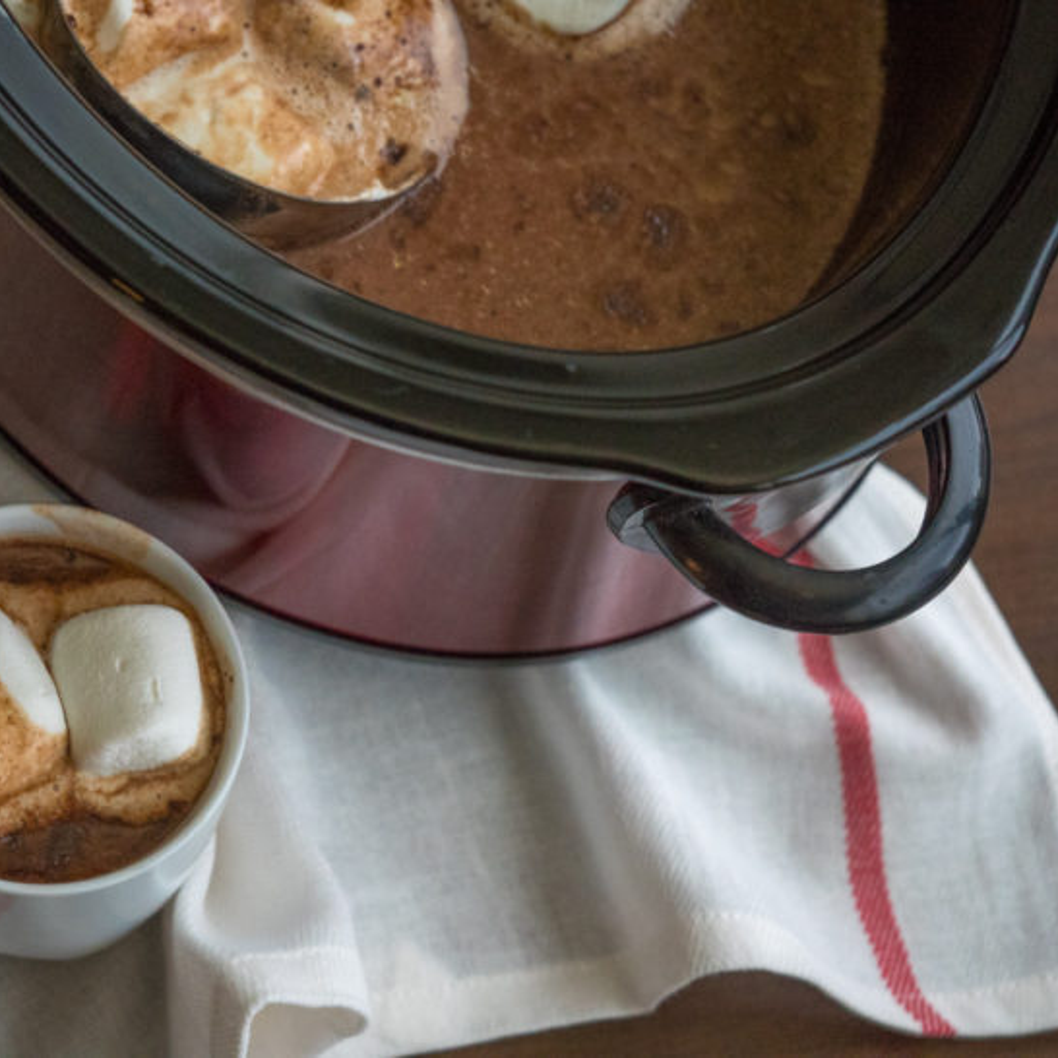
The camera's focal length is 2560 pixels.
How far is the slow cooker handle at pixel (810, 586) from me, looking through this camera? The depth is 492 mm.
